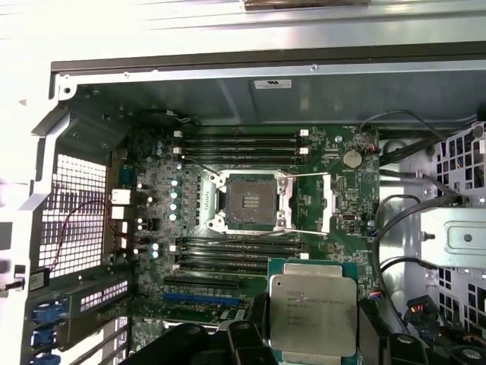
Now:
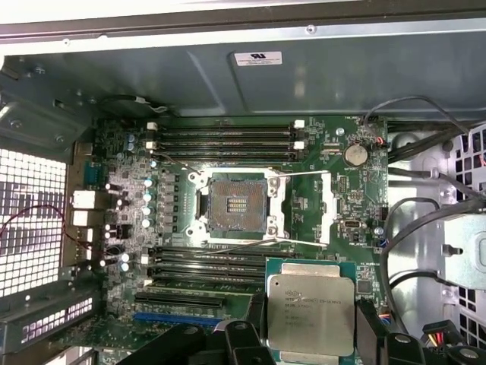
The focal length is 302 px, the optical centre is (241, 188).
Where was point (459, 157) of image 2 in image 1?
[439, 161]
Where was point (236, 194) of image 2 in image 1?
[250, 192]
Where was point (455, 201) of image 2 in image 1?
[433, 198]
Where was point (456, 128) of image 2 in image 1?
[435, 136]
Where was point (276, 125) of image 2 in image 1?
[284, 133]
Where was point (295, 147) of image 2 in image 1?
[301, 152]
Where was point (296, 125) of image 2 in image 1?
[301, 134]
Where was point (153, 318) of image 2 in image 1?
[180, 297]
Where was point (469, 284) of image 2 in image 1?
[440, 263]
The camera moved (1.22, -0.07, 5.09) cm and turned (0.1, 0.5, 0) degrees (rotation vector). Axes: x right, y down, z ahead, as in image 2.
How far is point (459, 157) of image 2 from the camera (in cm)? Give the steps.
In image 1: (439, 161)
Lens distortion: small
With the camera's turn undone = (439, 161) rotated by (-0.1, -0.5, 0) degrees = (435, 162)
Shift in x = 435 - 459 = -24 px
Pixels from centre = 435 - 241 = 194 px
Depth = (focal length · move right - pixels from centre · move ahead) / shift = (302 · 1.22 - 194 · 5.09) / (-24) = (368.44 - 987.46) / (-24) = -619.02 / (-24) = 25.8 cm
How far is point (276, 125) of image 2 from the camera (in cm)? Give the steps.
In image 1: (284, 133)
Lens distortion: small
With the camera's turn undone = (284, 133) rotated by (-0.1, -0.5, 0) degrees = (281, 134)
Shift in y = 134 - 125 = 9 px, too small to triangulate
Depth ≈ 28.8 cm
